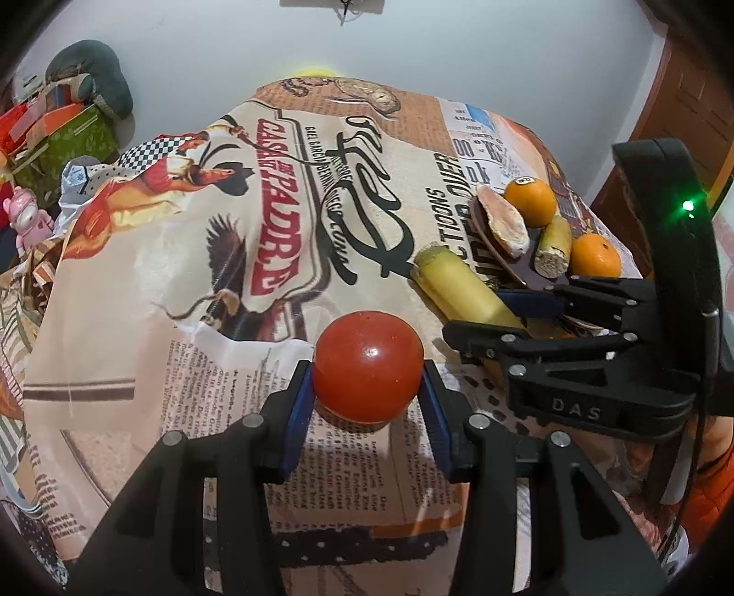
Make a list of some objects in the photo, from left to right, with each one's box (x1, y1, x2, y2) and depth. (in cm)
- brown plate: [469, 197, 568, 290], 23.0 cm
- orange fruit: [504, 177, 557, 227], 24.2 cm
- orange fruit: [570, 233, 622, 277], 21.5 cm

